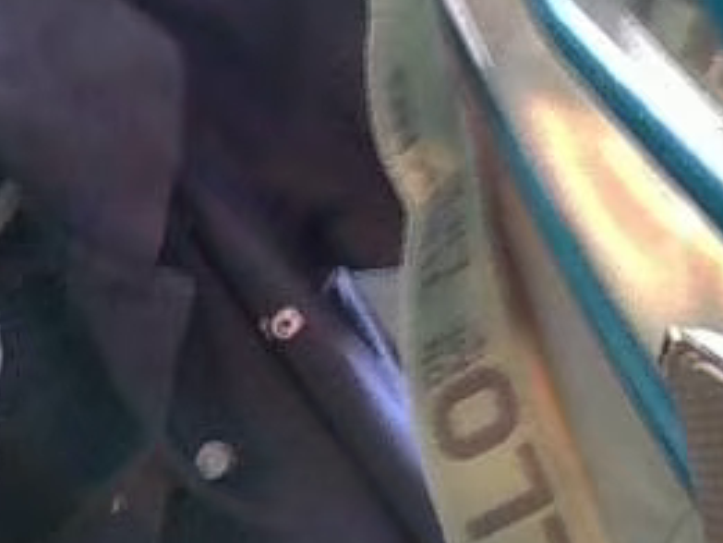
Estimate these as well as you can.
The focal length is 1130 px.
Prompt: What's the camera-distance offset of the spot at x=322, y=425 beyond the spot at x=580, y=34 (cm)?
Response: About 22.5 cm.

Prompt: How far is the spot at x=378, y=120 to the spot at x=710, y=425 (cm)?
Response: About 12.5 cm.

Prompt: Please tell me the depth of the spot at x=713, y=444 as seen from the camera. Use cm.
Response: About 10.2 cm.

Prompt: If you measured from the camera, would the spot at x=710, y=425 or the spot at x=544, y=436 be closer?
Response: The spot at x=710, y=425.

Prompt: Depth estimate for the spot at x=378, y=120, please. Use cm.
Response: About 21.6 cm.

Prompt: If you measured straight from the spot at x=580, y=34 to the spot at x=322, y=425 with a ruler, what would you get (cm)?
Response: About 24.5 cm.

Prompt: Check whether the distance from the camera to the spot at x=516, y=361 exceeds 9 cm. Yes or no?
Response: Yes.

